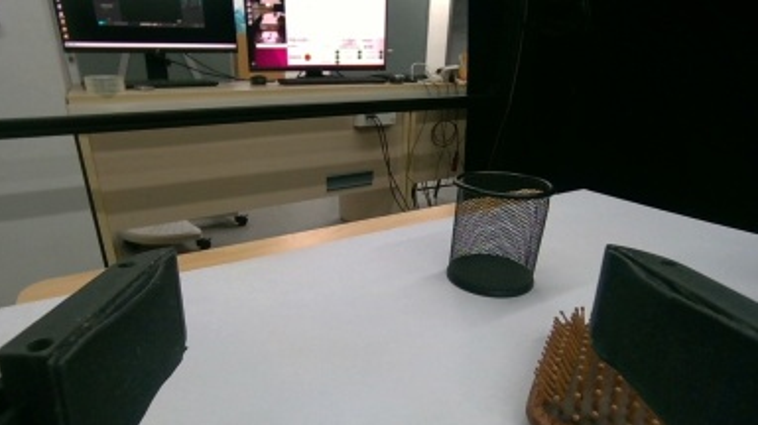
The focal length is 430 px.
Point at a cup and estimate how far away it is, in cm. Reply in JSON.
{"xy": [501, 211], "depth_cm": 36.6}
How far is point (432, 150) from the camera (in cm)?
179.3
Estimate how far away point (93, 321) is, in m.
0.063
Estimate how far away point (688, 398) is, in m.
0.068
